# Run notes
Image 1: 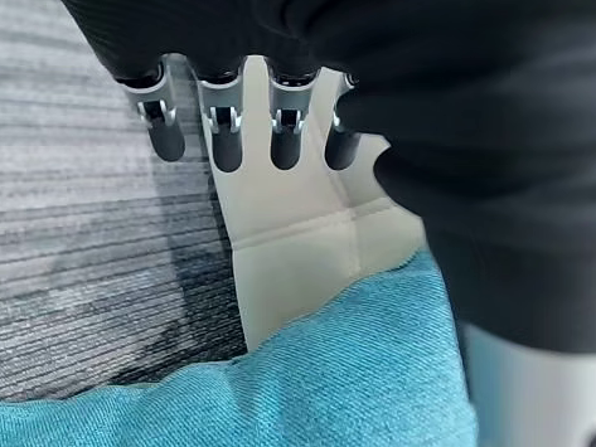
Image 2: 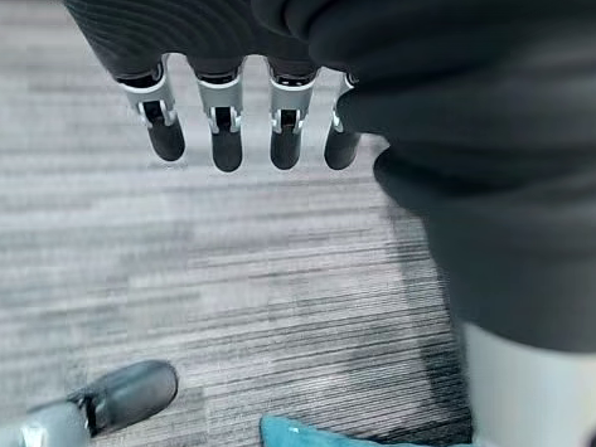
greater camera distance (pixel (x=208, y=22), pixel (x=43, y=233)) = Pixel (x=43, y=233).
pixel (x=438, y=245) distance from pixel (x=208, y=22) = 70 mm.
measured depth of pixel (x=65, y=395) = 473 mm.
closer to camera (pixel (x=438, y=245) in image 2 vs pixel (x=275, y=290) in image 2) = Pixel (x=438, y=245) in image 2.
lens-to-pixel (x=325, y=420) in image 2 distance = 531 mm.
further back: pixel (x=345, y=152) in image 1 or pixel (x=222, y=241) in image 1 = Pixel (x=222, y=241) in image 1.
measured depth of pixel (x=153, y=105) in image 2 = 144 mm.
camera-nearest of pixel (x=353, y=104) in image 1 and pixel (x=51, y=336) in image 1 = Pixel (x=353, y=104) in image 1.
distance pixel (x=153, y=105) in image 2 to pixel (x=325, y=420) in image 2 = 503 mm.
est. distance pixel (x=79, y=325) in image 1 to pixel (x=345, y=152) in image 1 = 242 mm.
